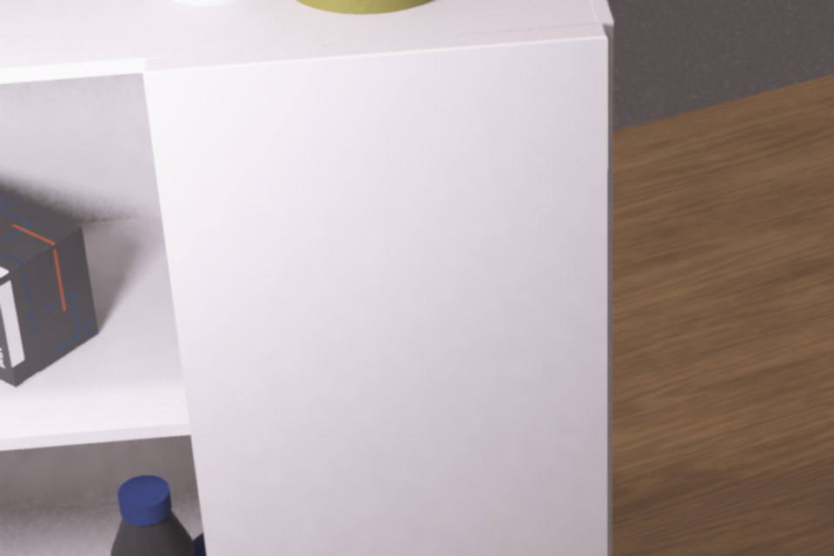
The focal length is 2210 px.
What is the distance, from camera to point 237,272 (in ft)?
3.68

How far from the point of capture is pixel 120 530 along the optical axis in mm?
1281

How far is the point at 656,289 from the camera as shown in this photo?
2.08 metres

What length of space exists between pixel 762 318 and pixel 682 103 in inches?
69.10

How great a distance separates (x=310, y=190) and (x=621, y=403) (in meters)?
0.88

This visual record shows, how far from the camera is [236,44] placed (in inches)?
42.31

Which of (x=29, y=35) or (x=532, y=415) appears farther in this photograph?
(x=532, y=415)

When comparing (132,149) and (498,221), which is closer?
(498,221)

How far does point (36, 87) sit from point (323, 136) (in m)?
0.30

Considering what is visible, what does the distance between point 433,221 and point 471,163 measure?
3.8 centimetres

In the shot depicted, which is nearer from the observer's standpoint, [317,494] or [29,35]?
[29,35]

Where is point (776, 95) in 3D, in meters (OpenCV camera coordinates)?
(0.387, -0.197, 2.373)

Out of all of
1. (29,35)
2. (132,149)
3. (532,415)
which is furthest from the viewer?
(132,149)

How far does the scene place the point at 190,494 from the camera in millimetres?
1493

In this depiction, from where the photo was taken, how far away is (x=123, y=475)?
1479mm

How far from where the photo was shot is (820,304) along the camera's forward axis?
2.04 m

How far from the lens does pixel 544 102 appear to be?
1081 millimetres

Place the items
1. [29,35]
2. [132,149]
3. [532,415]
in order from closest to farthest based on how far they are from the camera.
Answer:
[29,35]
[532,415]
[132,149]

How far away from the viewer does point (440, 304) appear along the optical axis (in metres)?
1.14

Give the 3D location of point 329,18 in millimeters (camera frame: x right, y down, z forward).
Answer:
(-43, -129, 1093)

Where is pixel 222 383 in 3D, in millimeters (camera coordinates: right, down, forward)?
(-102, 56, 1161)

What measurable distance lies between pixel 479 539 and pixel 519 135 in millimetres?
261

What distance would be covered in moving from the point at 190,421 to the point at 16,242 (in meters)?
0.14
